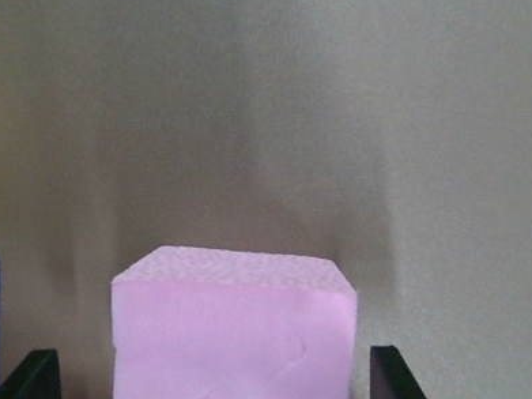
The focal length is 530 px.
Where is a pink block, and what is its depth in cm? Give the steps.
Pixel: (234, 342)
Edge pixels: (115, 366), (350, 373)
Apparent span = sqrt((350 - 115)**2 + (373 - 366)**2) = 235 px
Physical span ~ 5.6 cm
Depth = focal length * physical span / apparent span = 530 * 5.6 / 235 = 12.6 cm
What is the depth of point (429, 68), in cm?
18.9
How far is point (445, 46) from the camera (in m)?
0.189
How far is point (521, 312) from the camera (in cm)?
18.5
